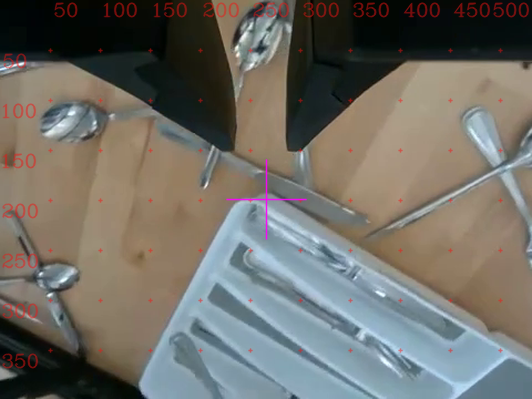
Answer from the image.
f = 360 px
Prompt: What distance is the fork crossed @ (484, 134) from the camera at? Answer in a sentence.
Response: The image puts the fork crossed @ (484, 134) at a depth of 0.27 meters.

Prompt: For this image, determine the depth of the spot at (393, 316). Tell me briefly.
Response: The spot at (393, 316) sits 0.34 meters from the camera.

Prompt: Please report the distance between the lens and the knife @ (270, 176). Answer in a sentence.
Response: In camera coordinates, the knife @ (270, 176) has a depth of 0.33 meters.

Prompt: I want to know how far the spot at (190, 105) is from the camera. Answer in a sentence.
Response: The camera is separated from the spot at (190, 105) by 0.08 meters.

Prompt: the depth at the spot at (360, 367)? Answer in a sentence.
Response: By my estimate, the spot at (360, 367) is 0.35 meters from the camera.

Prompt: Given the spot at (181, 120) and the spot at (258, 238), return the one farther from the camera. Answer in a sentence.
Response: Of the pair the spot at (181, 120) and the spot at (258, 238), the one farther out is the spot at (258, 238).

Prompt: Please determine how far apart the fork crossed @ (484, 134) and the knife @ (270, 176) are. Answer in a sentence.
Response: The Euclidean distance from the fork crossed @ (484, 134) to the knife @ (270, 176) measures 0.18 meters.

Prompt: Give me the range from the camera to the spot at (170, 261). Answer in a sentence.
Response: The spot at (170, 261) appears at a camera distance of 0.40 meters.

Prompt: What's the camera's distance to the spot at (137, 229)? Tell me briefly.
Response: The depth of the spot at (137, 229) is 0.40 meters.

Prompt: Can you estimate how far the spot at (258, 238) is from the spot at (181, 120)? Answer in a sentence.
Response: As the crow flies, the spot at (181, 120) to the spot at (258, 238) is 0.26 meters.

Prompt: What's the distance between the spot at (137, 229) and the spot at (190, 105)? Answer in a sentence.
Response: The spot at (190, 105) lies at a distance from the spot at (137, 229) of about 0.35 meters.

